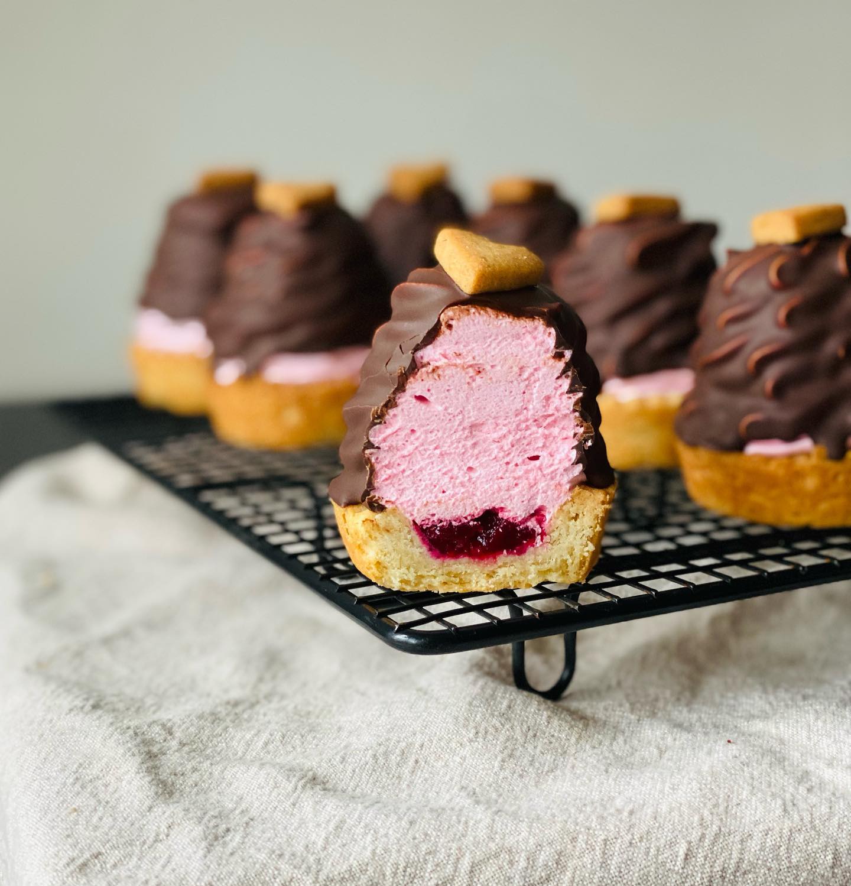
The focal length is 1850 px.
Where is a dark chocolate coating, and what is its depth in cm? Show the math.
Pixel: (419, 332)
Edges: (347, 404), (584, 335)
Span in the image = √((584 - 347)² + (404 - 335)²) = 247 px
True span ≈ 5.5 cm
Depth = focal length × true span / span in the image = 1850 × 5.5 / 247 = 41.2 cm
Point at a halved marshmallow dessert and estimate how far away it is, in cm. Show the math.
Pixel: (476, 431)
Edges: (462, 590), (489, 242)
Span in the image = √((489 - 462)² + (590 - 242)²) = 349 px
True span ≈ 7.8 cm
Depth = focal length × true span / span in the image = 1850 × 7.8 / 349 = 41.3 cm
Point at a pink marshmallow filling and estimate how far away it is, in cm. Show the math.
Pixel: (481, 437)
Edges: (453, 555), (508, 316)
Span in the image = √((508 - 453)² + (555 - 316)²) = 245 px
True span ≈ 5.5 cm
Depth = focal length × true span / span in the image = 1850 × 5.5 / 245 = 41.5 cm
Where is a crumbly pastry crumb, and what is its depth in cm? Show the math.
Pixel: (465, 574)
Edges: (351, 555), (601, 539)
Span in the image = √((601 - 351)² + (555 - 539)²) = 251 px
True span ≈ 5.7 cm
Depth = focal length × true span / span in the image = 1850 × 5.7 / 251 = 42.0 cm
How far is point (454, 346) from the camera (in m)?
0.40
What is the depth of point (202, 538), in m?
0.59
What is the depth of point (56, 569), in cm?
56.4
